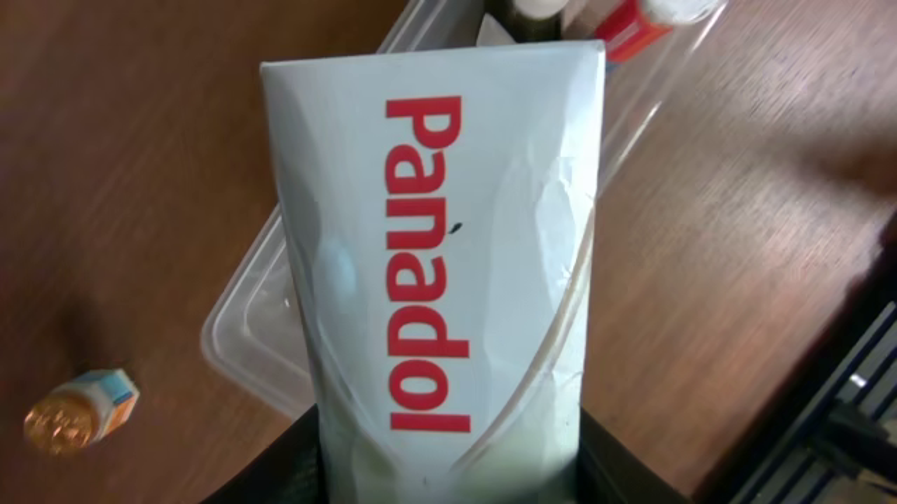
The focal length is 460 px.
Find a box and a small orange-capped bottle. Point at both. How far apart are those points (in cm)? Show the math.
Box: at (442, 240), depth ≈ 6.3 cm
Small orange-capped bottle: at (77, 412), depth ≈ 28.6 cm
Gap across the image ≈ 25.8 cm
Depth gap = 28.6 - 6.3 = 22.3 cm
Distance = sqrt(gap across the image^2 + depth gap^2) = sqrt(25.8^2 + 22.3^2) = 34.1 cm
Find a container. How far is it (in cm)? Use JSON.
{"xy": [251, 336], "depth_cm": 25.9}
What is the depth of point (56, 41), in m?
0.311
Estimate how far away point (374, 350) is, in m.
0.065
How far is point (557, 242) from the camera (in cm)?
6.2
